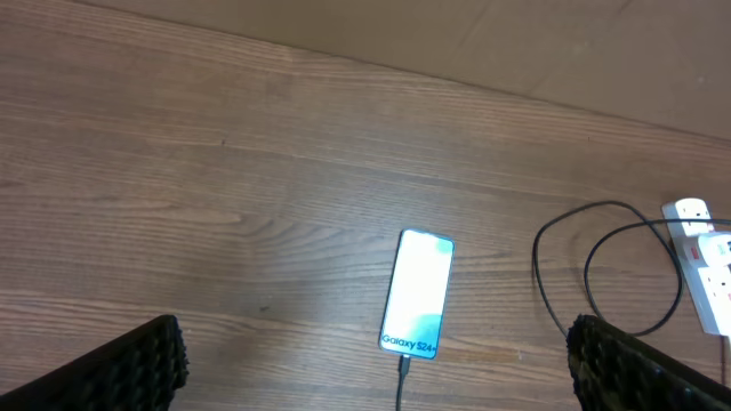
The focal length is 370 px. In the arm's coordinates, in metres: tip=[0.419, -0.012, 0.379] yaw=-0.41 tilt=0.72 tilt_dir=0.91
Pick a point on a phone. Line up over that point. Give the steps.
Phone: at (423, 268)
Going straight down, the gripper lands at: (297, 304)
Offset right in the picture ≈ 0.161 m
Offset up in the picture ≈ 0.047 m
Picture right, in the arm's axes = (cos(yaw), sin(yaw)) = (cos(-0.41), sin(-0.41)) = (0.917, -0.399)
Picture up, in the arm's axes = (-sin(yaw), cos(yaw)) = (0.399, 0.917)
Move = offset right × picture right + offset up × picture up = 0.161 × (0.917, -0.399) + 0.047 × (0.399, 0.917) = (0.166, -0.021) m
New position = tip + move = (0.419, -0.012) + (0.166, -0.021) = (0.585, -0.033) m
Length of the move = √(0.166² + (-0.021)²) = 0.167 m
Already lined up (within 0.02 m)? 0.167 ≥ 0.02, so no
